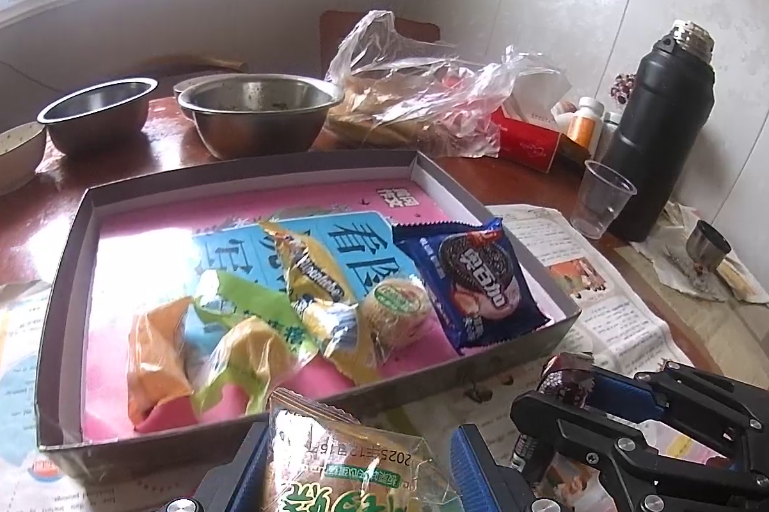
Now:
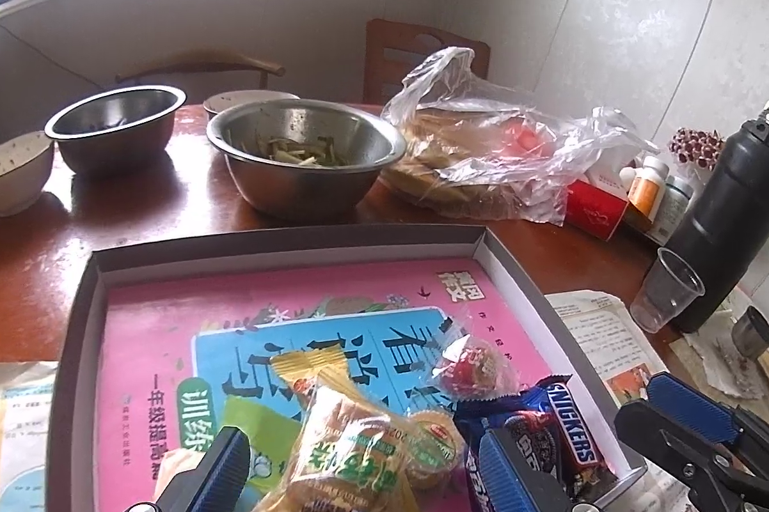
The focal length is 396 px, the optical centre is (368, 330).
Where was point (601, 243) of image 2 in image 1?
[541, 174]
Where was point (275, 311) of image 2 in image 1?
[237, 219]
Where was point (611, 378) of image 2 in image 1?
[549, 265]
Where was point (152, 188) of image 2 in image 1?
[131, 158]
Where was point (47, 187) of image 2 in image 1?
[40, 168]
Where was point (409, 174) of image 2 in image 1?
[350, 123]
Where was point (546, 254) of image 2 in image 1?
[486, 183]
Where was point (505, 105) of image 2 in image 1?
[432, 59]
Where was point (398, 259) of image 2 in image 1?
[342, 182]
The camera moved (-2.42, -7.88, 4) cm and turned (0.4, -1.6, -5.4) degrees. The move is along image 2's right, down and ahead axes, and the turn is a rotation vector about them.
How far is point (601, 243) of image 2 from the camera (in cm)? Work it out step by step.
In image 1: (541, 174)
Lens distortion: too large to triangulate
Depth ≈ 44.3 cm
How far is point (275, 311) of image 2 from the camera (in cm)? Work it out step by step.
In image 1: (237, 219)
Lens distortion: too large to triangulate
Depth ≈ 24.5 cm
